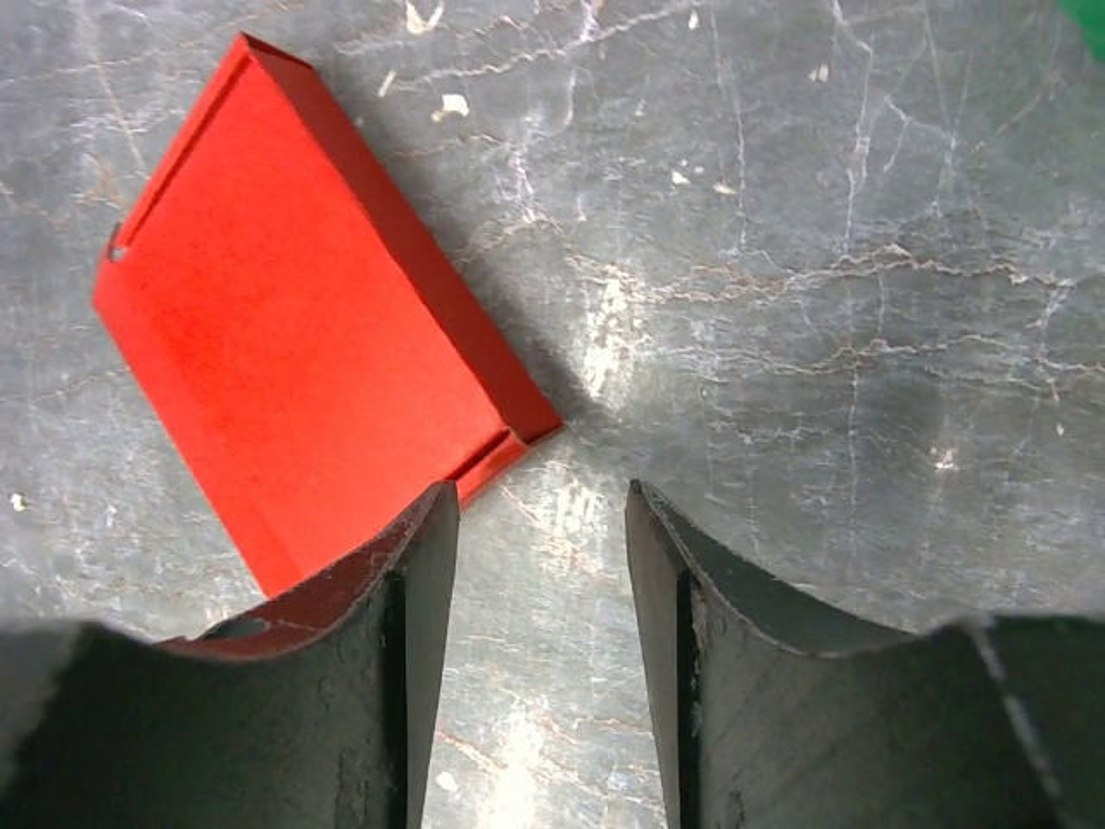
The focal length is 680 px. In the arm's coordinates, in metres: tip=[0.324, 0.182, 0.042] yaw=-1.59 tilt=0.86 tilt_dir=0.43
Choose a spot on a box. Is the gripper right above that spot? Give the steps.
Box: at (323, 370)
Going straight down, the gripper lands at: (590, 471)
Gap right in the image ≈ -0.064 m
Gap up in the image ≈ 0.027 m
Image right, in the arm's axes = (cos(yaw), sin(yaw)) = (cos(-1.59), sin(-1.59)) = (-0.019, -1.000)
Image up, in the arm's axes = (-sin(yaw), cos(yaw)) = (1.000, -0.019)
Move = gap right × image right + gap up × image up = -0.064 × (-0.019, -1.000) + 0.027 × (1.000, -0.019) = (0.028, 0.063) m
Goal = tip + move = (0.324, 0.182) + (0.028, 0.063) = (0.352, 0.245) m
Distance to move = √(0.028² + 0.063²) = 0.069 m
Lined up (within 0.02 m)? 0.069 ≥ 0.02, so no
